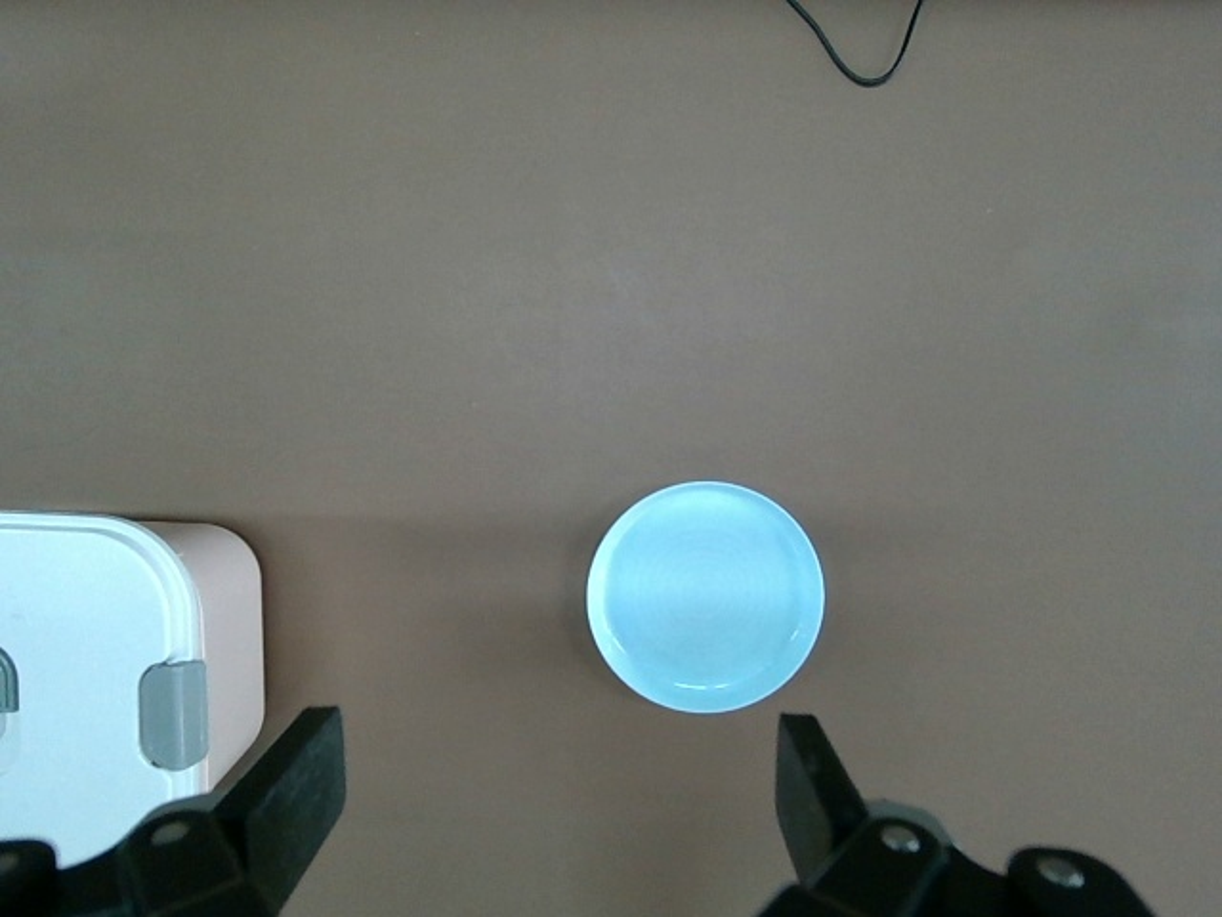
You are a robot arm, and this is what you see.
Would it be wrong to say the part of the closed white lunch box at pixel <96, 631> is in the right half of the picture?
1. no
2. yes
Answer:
2
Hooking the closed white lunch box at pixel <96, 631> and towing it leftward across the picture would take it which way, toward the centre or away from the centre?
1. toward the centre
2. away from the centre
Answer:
2
